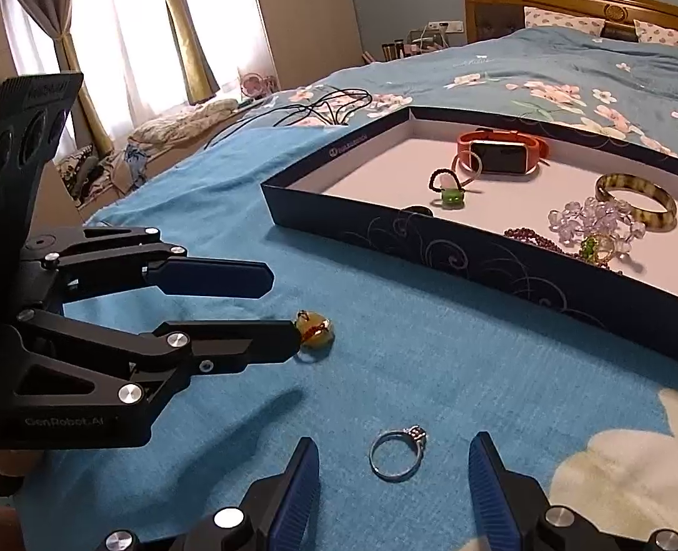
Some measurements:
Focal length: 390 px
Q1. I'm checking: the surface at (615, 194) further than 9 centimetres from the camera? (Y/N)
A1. Y.

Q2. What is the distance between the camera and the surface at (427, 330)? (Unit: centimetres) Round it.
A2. 16 centimetres.

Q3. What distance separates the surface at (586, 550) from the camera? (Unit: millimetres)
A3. 49 millimetres.

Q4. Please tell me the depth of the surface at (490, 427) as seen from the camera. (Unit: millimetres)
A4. 119 millimetres.

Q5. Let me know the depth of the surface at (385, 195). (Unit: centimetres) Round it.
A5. 27 centimetres.

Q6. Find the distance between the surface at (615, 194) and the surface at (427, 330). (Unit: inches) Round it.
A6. 7 inches.

